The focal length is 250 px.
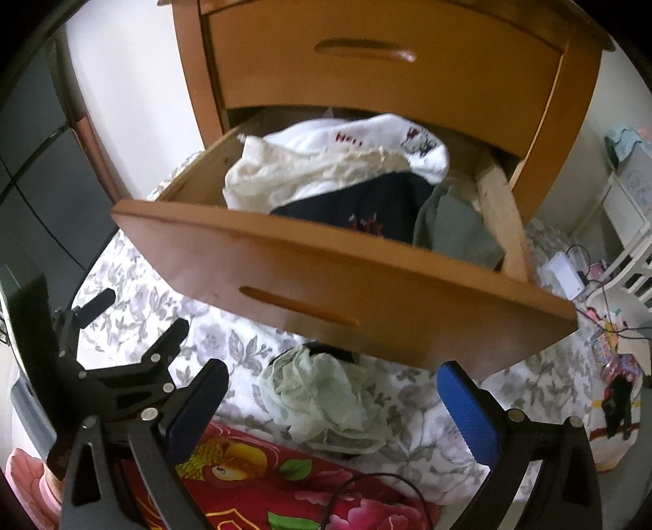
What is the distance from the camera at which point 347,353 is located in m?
0.344

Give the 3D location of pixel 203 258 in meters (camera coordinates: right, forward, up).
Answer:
(-0.096, 0.171, 0.021)

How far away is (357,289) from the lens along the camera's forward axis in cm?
14.3

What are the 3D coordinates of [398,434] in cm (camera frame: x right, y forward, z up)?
(9.5, 29.8, -20.7)

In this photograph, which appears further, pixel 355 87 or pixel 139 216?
pixel 355 87

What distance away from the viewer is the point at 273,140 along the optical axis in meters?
0.244

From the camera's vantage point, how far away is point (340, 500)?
16.6 cm

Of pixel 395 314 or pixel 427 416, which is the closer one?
pixel 395 314

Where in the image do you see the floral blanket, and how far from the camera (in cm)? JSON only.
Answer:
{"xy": [130, 293], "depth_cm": 41.6}

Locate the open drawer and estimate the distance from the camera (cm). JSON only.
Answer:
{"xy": [326, 281], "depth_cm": 14.7}

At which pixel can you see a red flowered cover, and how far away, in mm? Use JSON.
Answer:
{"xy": [252, 481], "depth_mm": 166}

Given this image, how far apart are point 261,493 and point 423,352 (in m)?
0.187

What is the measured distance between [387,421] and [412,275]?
0.275m

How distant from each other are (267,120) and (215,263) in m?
0.293

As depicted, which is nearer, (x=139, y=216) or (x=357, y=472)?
(x=139, y=216)

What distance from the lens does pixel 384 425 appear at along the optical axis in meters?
0.277

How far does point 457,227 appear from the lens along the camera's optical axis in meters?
0.196

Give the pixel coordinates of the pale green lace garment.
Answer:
(326, 401)

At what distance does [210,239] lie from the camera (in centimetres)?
14.5

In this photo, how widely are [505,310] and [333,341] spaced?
158 millimetres

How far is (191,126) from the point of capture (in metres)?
0.680
